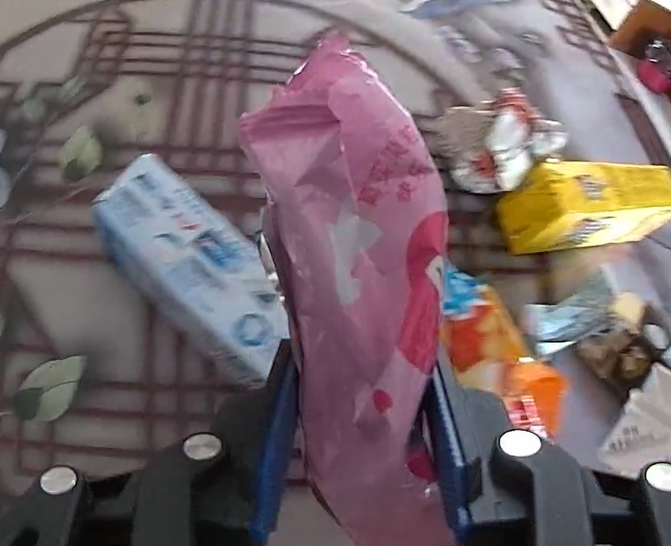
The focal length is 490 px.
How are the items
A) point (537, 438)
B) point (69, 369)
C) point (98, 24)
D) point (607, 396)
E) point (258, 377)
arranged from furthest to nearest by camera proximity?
point (98, 24)
point (607, 396)
point (69, 369)
point (258, 377)
point (537, 438)

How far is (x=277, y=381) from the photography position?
0.103 m

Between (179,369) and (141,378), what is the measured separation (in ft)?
0.062

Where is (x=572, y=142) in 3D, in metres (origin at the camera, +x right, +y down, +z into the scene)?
(0.205, -0.110, 0.377)

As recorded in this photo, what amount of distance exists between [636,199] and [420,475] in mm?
264

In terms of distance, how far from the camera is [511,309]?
0.928ft

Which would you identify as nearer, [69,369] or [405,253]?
[405,253]

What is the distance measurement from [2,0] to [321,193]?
410mm

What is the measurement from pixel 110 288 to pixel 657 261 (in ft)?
1.290

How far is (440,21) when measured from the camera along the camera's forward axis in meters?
0.411

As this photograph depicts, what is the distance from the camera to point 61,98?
0.888 ft

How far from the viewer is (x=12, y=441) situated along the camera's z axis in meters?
0.183

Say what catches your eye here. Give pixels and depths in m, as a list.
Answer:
- counter [66, 431]: 0.193 m
- wrapper [368, 240]: 0.095 m

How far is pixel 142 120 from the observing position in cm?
27.9

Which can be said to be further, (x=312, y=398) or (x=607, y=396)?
(x=607, y=396)

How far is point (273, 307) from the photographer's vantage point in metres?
0.194

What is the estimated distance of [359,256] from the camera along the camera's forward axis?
95 mm

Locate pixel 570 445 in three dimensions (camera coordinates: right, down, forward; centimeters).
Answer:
(13.5, 10.3, 24.9)
